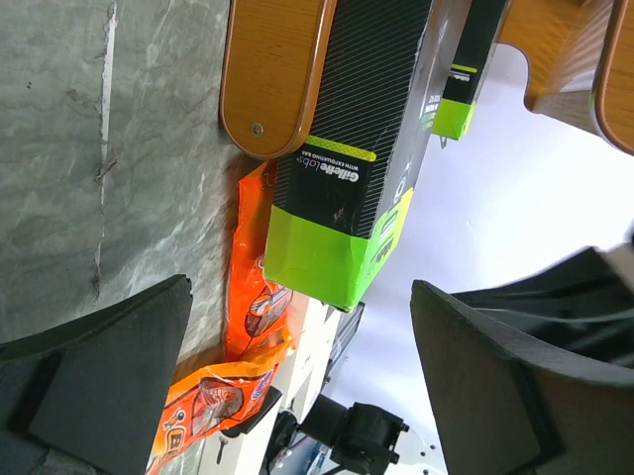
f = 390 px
[request] How far are you from the lime-green-and-black pack seen at [344, 188]? Measure from the fingertips.
A: 49 millimeters B: 73 millimeters
[reply] A
